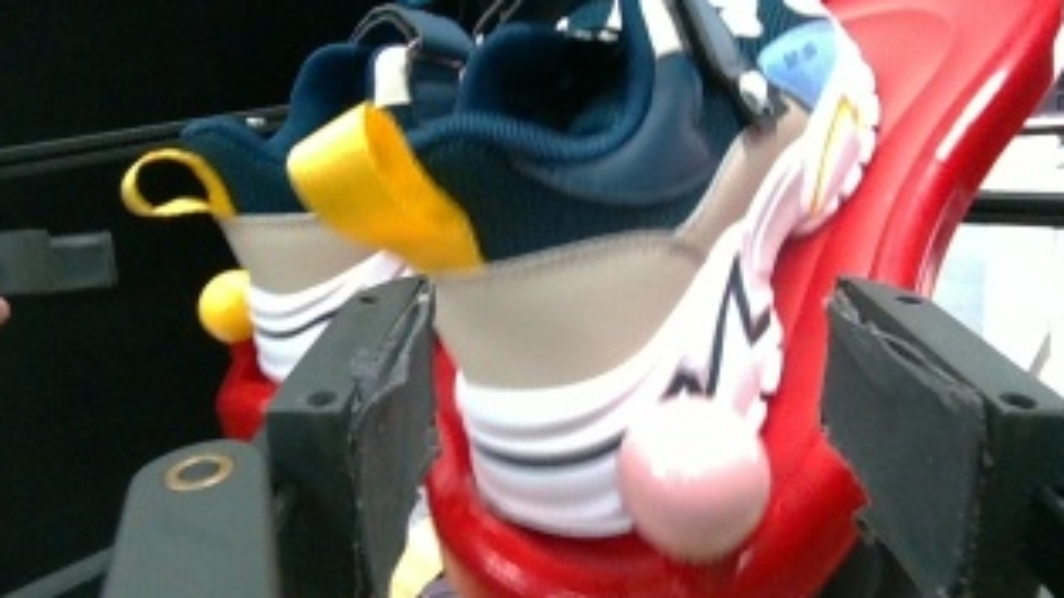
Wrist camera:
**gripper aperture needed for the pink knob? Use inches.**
Around 1.1 inches

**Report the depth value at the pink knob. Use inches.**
Around 5.4 inches

